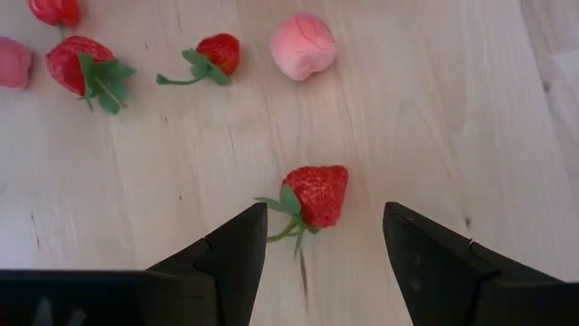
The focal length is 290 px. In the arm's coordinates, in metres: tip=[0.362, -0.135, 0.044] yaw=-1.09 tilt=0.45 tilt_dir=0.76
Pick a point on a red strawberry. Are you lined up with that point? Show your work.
Red strawberry: at (316, 194)
Going straight down, the gripper lands at: (321, 212)
Error right in the image ≈ -0.003 m
Error up in the image ≈ 0.008 m
Image right, in the arm's axes = (cos(yaw), sin(yaw)) = (cos(-1.09), sin(-1.09)) = (0.462, -0.887)
Image up, in the arm's axes = (-sin(yaw), cos(yaw)) = (0.887, 0.462)
Move = error right · image right + error up · image up = -0.003 · (0.462, -0.887) + 0.008 · (0.887, 0.462) = (0.006, 0.006) m
Target = tip + move = (0.362, -0.135) + (0.006, 0.006) = (0.368, -0.129) m
Distance to move = √(0.006² + 0.006²) = 0.008 m
Lined up (within 0.02 m)? 0.008 < 0.02, so yes
